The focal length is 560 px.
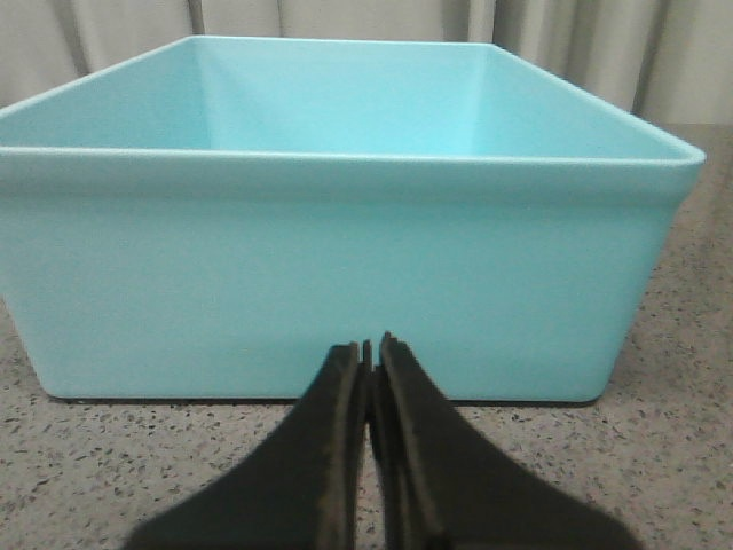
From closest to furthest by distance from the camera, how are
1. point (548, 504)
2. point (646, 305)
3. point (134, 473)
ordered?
point (548, 504) < point (134, 473) < point (646, 305)

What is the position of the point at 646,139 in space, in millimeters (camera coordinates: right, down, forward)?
(100, -40, 203)

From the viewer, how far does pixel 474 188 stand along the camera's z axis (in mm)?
172

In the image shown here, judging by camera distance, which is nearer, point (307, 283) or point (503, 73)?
point (307, 283)

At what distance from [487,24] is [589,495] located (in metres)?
0.56

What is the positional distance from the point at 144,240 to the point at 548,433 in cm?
15.8

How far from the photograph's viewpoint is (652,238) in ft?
0.60

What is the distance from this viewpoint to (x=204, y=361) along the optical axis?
8.16 inches

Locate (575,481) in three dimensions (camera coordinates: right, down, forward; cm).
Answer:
(7.0, 7.8, 19.1)

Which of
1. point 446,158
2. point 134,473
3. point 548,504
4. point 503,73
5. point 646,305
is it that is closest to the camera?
point 548,504

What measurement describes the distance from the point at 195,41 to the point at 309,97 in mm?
98

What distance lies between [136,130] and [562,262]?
0.831ft

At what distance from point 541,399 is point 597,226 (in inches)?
3.05

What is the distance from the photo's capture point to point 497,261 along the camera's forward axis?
18.6 cm

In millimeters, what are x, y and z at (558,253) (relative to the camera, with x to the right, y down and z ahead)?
(63, 1, 185)

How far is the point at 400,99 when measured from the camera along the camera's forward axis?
0.47 metres

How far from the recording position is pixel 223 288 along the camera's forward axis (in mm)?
191

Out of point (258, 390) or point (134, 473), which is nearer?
point (134, 473)

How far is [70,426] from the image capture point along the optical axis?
20.7cm

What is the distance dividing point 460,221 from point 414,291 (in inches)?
1.20

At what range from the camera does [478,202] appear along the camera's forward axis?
0.17 m

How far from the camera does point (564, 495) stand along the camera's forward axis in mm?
65

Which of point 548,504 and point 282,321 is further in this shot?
point 282,321
